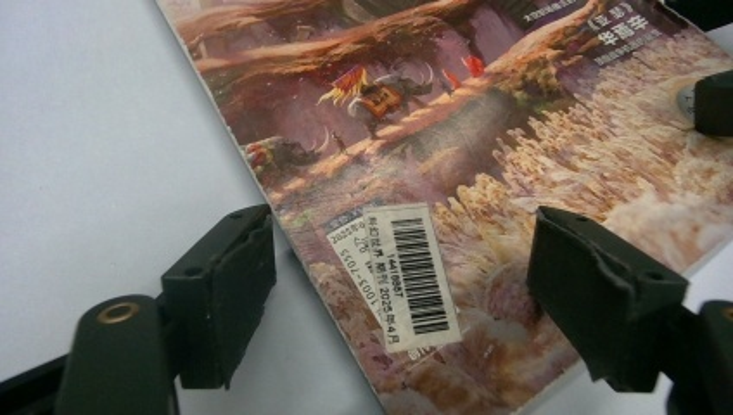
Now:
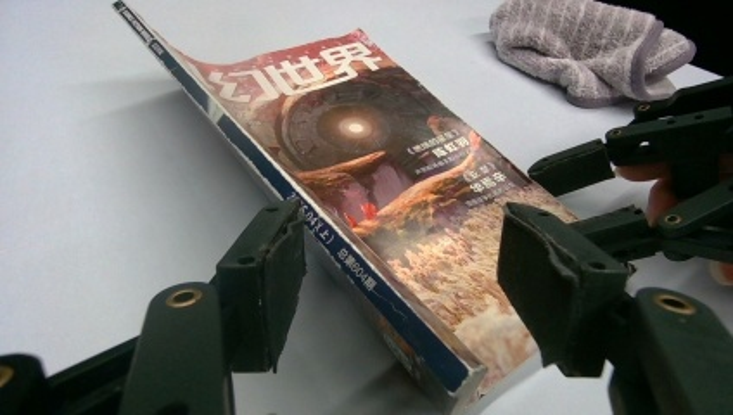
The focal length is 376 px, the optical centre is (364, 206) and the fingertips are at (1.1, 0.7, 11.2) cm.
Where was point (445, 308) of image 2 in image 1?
[589, 191]
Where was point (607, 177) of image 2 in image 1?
out of view
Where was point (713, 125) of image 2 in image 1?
out of view
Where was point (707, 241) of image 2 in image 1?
out of view
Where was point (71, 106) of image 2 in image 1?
out of view
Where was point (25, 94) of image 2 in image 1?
out of view
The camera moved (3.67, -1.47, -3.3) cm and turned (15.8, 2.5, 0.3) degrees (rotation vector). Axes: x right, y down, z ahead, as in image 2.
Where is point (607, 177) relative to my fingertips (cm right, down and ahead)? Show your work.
In image 1: out of view, so can't triangulate
Depth ~ 20.4 cm
Right of the camera = (x - centre x) * depth / focal length = (607 - 364) * 20.4 / 376 = 13.2 cm
Down from the camera = (y - centre y) * depth / focal length = (177 - 206) * 20.4 / 376 = -1.6 cm
From the fingertips = (right, down, depth) - fingertips = (13.2, -1.6, 20.4) - (1.1, 0.7, 11.2) = (12.1, -2.3, 9.2) cm
Between the fingers? no
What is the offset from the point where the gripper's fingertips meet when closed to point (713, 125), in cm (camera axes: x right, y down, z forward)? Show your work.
In image 1: out of view, so can't triangulate
Depth ~ 16.6 cm
Right of the camera ~ 15.6 cm
Down from the camera ~ -3.6 cm
From the fingertips = (right, down, depth) - fingertips = (15.6, -3.6, 16.6) - (1.1, 0.7, 11.2) = (14.5, -4.3, 5.4) cm
Between the fingers? no
